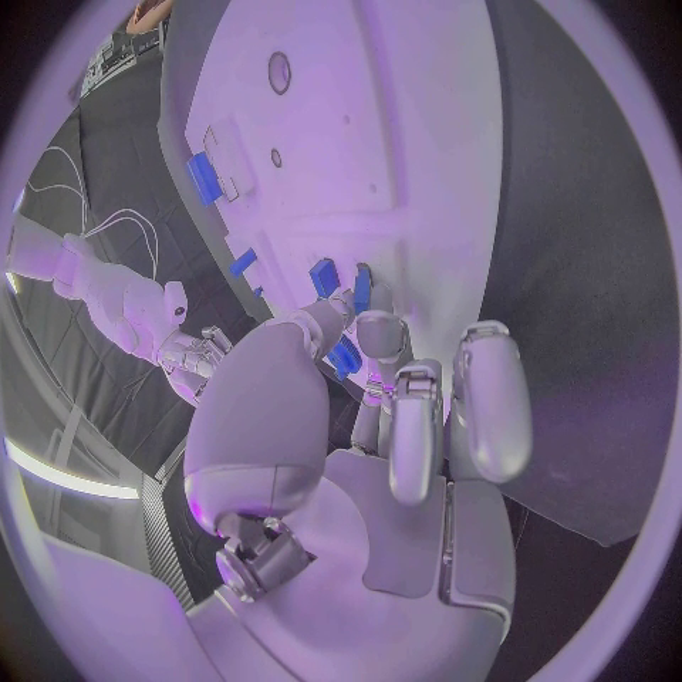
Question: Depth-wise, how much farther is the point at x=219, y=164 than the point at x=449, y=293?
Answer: Around 0.043 meters, I think.

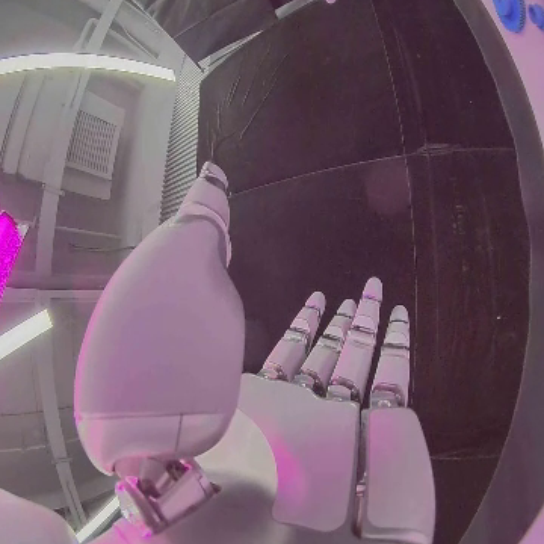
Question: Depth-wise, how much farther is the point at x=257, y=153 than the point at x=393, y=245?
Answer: Around 0.273 meters, I think.

